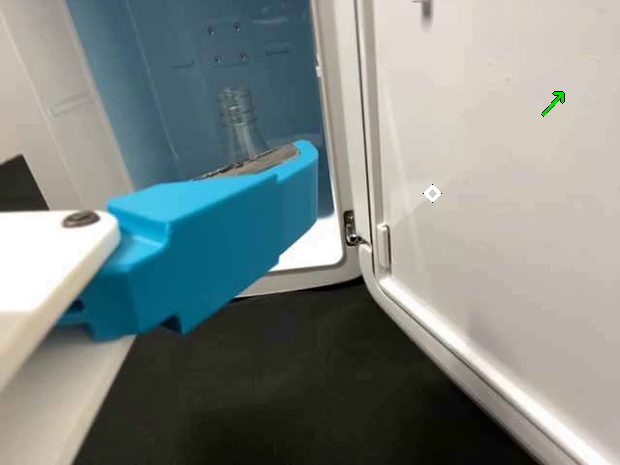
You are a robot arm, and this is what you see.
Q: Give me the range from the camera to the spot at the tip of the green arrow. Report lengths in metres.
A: 0.159
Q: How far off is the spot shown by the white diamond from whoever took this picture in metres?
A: 0.250
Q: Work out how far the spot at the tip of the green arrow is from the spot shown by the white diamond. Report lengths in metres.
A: 0.098
